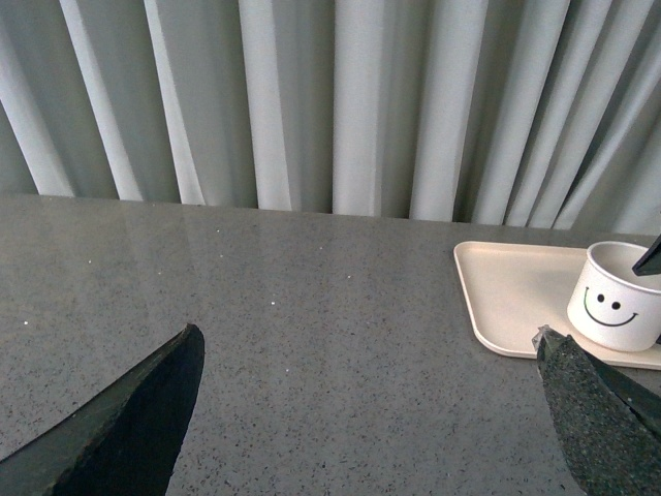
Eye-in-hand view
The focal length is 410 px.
From where the camera sits, does pixel 51,146 lie nearer than pixel 408,264? Return JSON.

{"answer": false}

How far does the camera sit from pixel 112,27? Use cm. Return JSON.

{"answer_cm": 60.0}

Please compute the straight-line distance between pixel 244,195 and pixel 51,146. Use cm. Return JSON.

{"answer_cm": 34.3}

Need depth of pixel 244,195 from the camera. Use cm. Return JSON.

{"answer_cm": 77.2}

